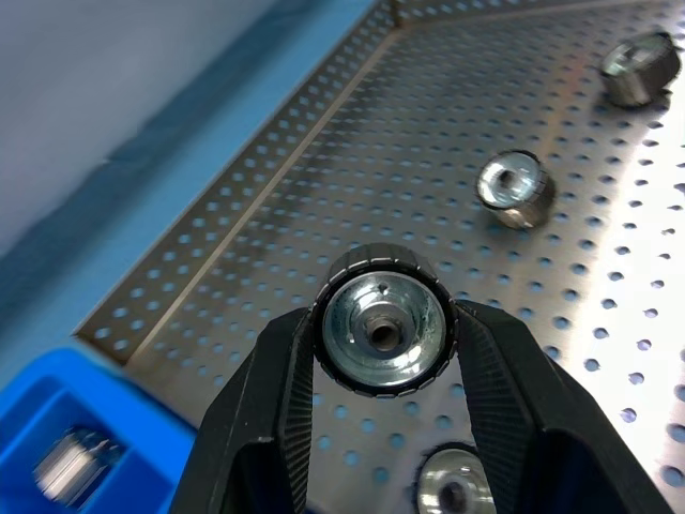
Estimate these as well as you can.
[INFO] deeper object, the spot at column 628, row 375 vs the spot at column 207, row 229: spot at column 207, row 229
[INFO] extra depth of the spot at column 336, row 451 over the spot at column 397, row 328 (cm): 10.5
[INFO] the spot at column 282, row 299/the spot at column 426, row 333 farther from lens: spot at column 282, row 299
